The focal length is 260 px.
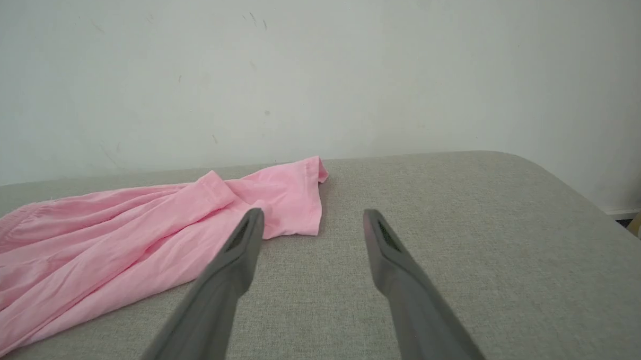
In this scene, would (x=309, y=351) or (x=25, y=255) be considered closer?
(x=309, y=351)

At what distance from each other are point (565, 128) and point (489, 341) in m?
0.548

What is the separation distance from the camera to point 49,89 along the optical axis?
51.5cm

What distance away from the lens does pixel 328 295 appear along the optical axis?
0.656 feet

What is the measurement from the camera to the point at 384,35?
1.478 feet

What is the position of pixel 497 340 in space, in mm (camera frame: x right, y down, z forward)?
(115, 104, 159)

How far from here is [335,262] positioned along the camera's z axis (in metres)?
0.227

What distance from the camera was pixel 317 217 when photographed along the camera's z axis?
10.49 inches

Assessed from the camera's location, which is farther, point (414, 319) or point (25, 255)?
point (25, 255)

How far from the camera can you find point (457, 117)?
0.510 metres

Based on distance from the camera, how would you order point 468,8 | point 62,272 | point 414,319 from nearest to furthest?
point 414,319 → point 62,272 → point 468,8

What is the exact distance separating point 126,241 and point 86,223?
3.03 inches

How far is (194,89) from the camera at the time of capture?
1.672 ft

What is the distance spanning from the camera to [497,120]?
0.509 metres

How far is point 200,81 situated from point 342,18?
27.7 centimetres

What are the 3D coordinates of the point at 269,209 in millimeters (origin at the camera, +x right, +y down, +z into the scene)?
(-54, 31, 276)

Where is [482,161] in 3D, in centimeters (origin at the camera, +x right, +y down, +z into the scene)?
(23.1, -2.6, 37.6)

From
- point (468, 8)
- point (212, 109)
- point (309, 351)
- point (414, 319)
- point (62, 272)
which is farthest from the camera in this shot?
point (212, 109)

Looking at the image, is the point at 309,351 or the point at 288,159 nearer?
the point at 309,351

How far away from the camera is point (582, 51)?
0.443 metres

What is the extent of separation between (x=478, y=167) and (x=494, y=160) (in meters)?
0.038

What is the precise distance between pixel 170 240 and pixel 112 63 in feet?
1.479

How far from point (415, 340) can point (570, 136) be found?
66.9cm
